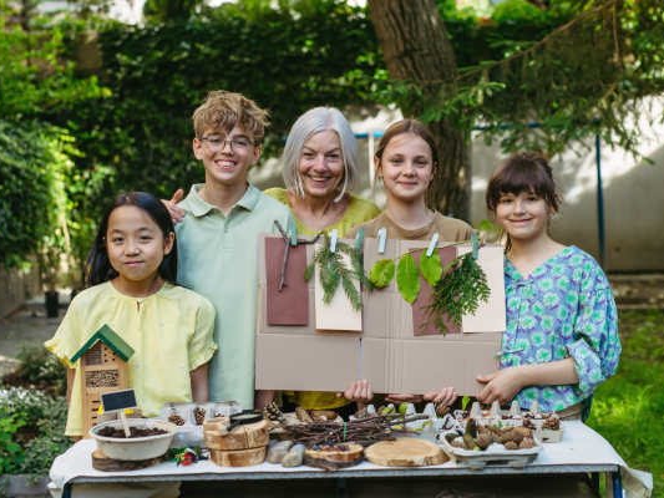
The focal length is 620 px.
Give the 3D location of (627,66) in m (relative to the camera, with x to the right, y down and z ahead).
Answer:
(2.53, -1.56, 5.37)

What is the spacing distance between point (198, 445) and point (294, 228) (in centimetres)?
74

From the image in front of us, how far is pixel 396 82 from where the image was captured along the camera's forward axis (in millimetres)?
4417

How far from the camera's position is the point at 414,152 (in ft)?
7.48

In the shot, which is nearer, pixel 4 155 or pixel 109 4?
pixel 4 155

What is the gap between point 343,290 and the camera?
2003mm

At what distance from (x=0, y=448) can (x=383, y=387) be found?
2.37 metres

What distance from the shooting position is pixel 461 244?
2070 mm

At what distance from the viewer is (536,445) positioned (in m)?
1.74

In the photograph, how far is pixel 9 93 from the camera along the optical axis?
24.1 feet

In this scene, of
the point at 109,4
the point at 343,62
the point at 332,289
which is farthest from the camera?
the point at 109,4

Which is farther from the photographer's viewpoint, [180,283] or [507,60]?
[507,60]

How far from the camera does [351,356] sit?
80.1 inches

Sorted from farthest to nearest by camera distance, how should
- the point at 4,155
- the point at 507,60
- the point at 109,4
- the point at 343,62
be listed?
the point at 109,4 > the point at 343,62 > the point at 4,155 > the point at 507,60

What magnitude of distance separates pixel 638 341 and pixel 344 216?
5.16m

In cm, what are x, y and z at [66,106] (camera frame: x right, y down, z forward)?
(-364, -196, 846)

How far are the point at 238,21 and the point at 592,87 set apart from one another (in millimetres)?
5177

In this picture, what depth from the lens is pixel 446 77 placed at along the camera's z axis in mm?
4797

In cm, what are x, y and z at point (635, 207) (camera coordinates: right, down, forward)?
(468, -64, 968)

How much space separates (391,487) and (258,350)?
61 centimetres

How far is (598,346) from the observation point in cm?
204

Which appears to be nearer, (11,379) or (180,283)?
(180,283)

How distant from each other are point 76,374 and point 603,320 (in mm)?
1723
